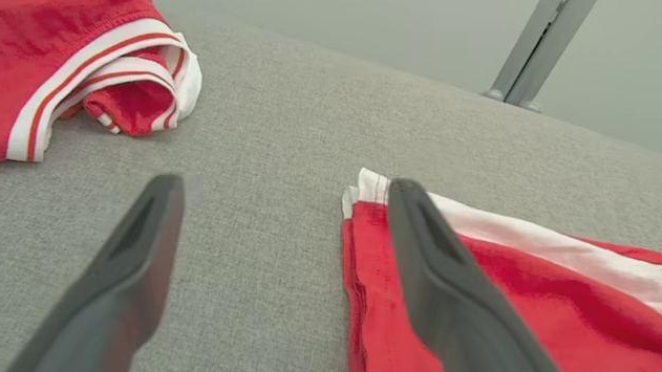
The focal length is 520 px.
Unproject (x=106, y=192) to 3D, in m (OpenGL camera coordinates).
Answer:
(-0.122, -0.004, -0.267)

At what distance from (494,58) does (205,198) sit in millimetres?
701

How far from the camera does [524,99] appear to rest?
2.945ft

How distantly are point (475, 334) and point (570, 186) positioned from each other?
37.7 centimetres

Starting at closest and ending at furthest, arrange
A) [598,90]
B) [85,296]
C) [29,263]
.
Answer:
[85,296] → [29,263] → [598,90]

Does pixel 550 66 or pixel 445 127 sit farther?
pixel 550 66

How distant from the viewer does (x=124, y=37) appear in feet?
0.972

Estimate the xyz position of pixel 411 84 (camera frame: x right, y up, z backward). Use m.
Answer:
(0.076, 0.098, -0.495)

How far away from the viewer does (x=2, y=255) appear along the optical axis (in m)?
0.223

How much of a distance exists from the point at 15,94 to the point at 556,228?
34.9 centimetres

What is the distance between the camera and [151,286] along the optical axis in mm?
78

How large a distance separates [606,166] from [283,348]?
362 millimetres

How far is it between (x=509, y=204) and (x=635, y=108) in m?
0.661

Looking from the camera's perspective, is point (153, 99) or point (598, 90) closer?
point (153, 99)

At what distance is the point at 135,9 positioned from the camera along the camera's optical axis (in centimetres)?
30.0

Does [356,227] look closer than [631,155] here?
Yes

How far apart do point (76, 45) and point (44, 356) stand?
10.72 inches

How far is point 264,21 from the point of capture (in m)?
0.842

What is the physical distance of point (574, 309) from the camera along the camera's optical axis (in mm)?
287

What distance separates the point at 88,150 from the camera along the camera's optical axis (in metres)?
0.286

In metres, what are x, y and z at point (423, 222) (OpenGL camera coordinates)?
(0.016, -0.007, -0.095)

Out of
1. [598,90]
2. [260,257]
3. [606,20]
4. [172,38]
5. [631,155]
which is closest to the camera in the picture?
[260,257]

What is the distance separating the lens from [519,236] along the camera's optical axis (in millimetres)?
303
